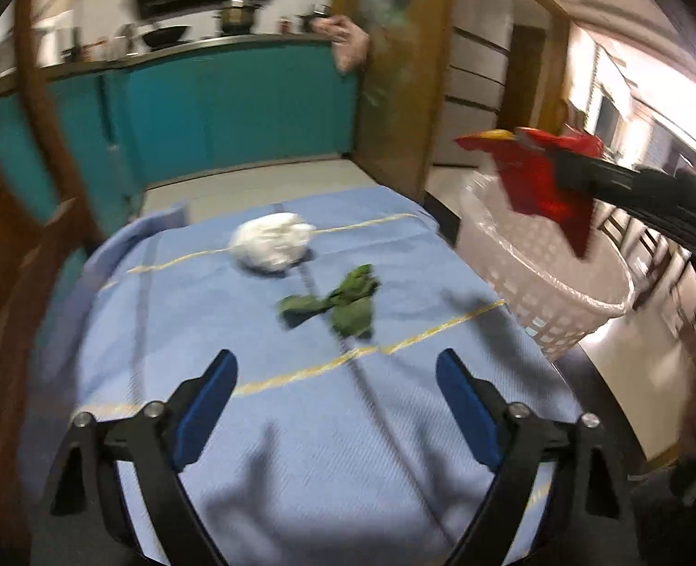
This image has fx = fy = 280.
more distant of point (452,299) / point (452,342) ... Point (452,299).
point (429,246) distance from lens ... 29.7 centimetres.
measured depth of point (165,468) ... 4.5 centimetres.
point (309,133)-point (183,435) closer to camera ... Point (183,435).
